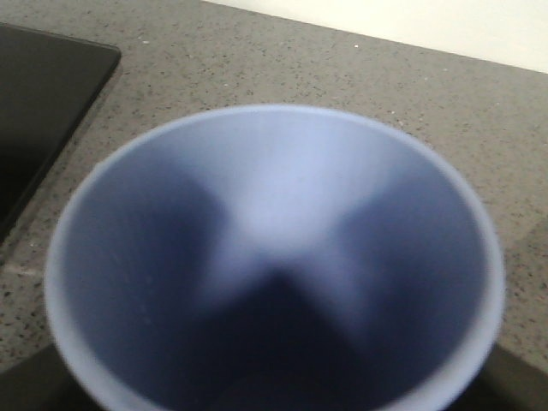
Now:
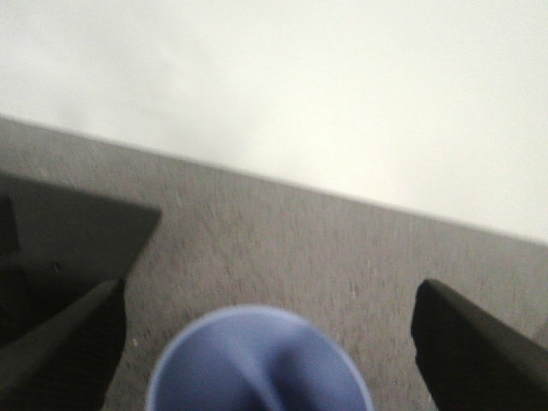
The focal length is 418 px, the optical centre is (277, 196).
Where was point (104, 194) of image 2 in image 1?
[44, 34]
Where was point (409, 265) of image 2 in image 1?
[444, 113]
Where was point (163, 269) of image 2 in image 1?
[126, 122]
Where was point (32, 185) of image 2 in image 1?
out of view
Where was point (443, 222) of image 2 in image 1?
[485, 62]
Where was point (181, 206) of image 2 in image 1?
[147, 48]
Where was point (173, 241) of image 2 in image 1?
[138, 90]
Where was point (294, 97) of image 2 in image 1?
out of view
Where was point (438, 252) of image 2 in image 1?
[480, 97]
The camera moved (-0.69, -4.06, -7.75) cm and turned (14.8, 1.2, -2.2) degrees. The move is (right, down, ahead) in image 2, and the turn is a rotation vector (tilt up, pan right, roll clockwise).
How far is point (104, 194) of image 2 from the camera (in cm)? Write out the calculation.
Same point in image 1: (44, 34)
Lens distortion: small
With the camera's turn undone = (44, 34) rotated by (-14.8, -1.2, 2.2) degrees = (52, 140)
Parallax in y = 140 - 194 = -54 px
Pixels from centre = 140 - 196 = -56 px
Depth = (focal length * move down - pixels from centre * move ahead) / parallax = (418 * (-4.06) - (-56) * (-7.75)) / (-54) = (-1697.08 - 434) / (-54) = -2131.08 / (-54) = 39.5 cm
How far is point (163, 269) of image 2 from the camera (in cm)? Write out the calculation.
Same point in image 1: (126, 122)
Lens distortion: small
With the camera's turn undone = (126, 122) rotated by (-14.8, -1.2, 2.2) degrees = (119, 225)
Parallax in x = 119 - 163 = -44 px
Pixels from centre = 119 - 277 = -158 px
Depth = (focal length * move right - pixels from centre * move ahead) / parallax = (418 * (-0.69) - (-158) * (-7.75)) / (-44) = (-288.42 - 1224.5) / (-44) = -1512.92 / (-44) = 34.4 cm
